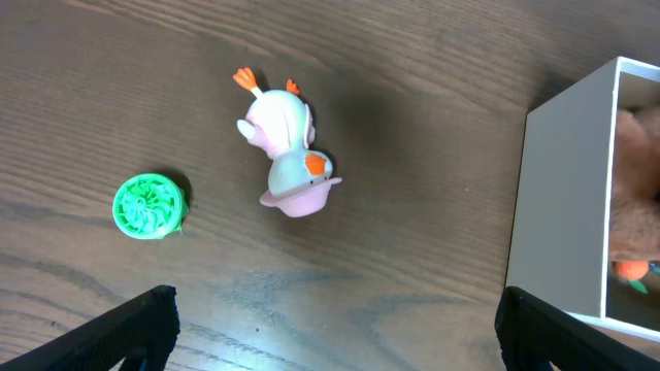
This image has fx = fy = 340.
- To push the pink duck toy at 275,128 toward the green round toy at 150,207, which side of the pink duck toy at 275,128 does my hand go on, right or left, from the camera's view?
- right
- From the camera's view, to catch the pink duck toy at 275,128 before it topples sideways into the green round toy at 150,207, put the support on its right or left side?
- left
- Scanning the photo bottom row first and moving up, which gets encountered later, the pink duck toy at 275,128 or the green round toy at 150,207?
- the pink duck toy
